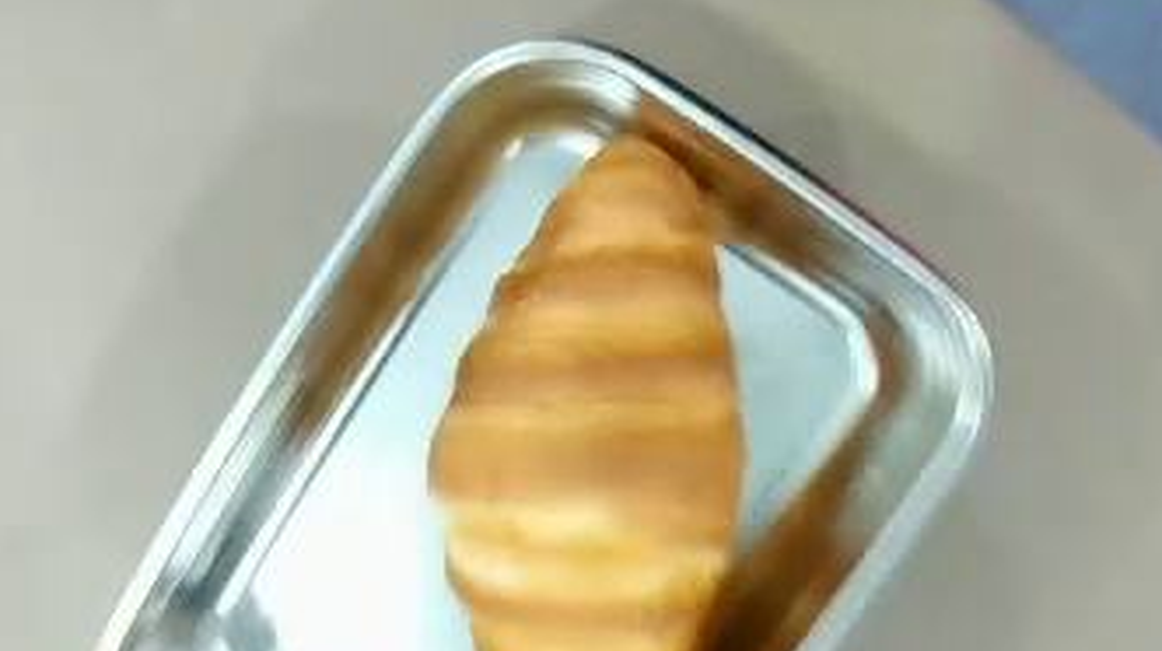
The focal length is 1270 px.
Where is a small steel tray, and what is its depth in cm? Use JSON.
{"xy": [285, 638], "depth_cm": 30.2}
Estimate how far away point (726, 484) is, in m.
0.268
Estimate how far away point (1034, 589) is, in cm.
31.4
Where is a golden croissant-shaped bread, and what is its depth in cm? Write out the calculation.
Pixel: (589, 432)
Endpoints: (452, 400), (741, 496)
Size in pixels = √((741 − 452)² + (496 − 400)²) = 305 px
Physical size ≈ 6.4 cm
Distance from the camera = focal length × physical size / size in pixels = 1270 × 6.4 / 305 = 26.6 cm
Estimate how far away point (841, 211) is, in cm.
23.9
